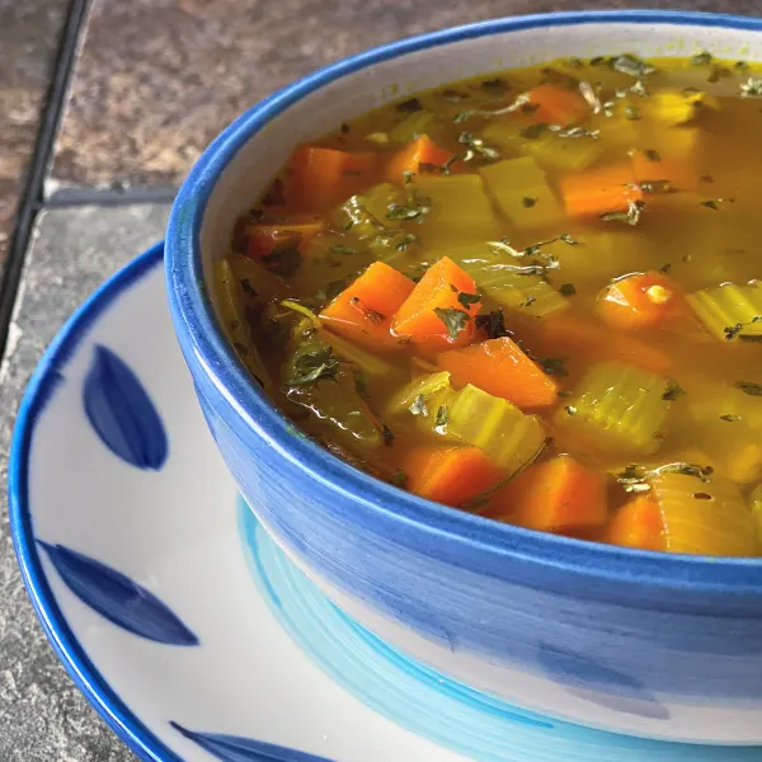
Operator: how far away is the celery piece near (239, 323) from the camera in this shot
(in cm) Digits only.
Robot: 27.2
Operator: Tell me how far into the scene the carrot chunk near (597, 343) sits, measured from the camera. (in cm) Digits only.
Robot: 28.1
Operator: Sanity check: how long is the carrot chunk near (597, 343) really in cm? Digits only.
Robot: 2.3
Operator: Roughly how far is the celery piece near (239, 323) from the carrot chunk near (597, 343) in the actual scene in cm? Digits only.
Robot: 5.9
